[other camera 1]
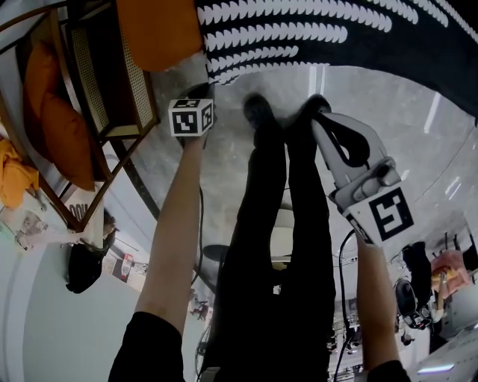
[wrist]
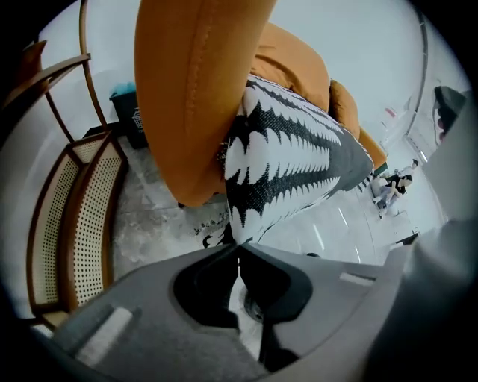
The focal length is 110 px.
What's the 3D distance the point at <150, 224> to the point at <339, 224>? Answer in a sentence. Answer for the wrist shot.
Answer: The Euclidean distance from the point at <150, 224> to the point at <339, 224> measures 108.2 cm.
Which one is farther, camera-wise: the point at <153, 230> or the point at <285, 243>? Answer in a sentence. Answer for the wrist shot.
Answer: Of the point at <153, 230> and the point at <285, 243>, the one farther from the camera is the point at <285, 243>.
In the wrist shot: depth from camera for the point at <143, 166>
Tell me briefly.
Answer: The point at <143, 166> sits 43.2 cm from the camera.
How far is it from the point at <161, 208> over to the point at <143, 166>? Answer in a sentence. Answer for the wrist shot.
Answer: The point at <143, 166> lies at a distance from the point at <161, 208> of about 23.9 cm.
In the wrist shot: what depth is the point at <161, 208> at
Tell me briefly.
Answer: The point at <161, 208> sits 38.0 cm from the camera.
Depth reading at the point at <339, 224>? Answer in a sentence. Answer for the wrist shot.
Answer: The point at <339, 224> lies at roughly 62.4 cm from the camera.
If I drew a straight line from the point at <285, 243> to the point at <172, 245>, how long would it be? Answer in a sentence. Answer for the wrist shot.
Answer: In the real scene, the point at <285, 243> and the point at <172, 245> are separated by 46.2 cm, point to point.
